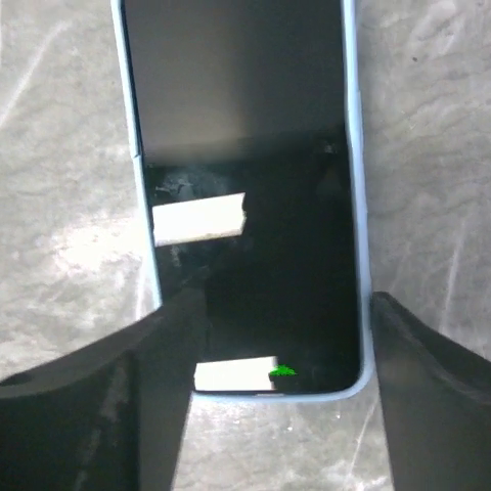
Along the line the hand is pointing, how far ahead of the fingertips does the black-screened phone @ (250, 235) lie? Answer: Approximately 0.018 m.
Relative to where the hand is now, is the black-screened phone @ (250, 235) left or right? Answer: For the black-screened phone @ (250, 235), it's left.
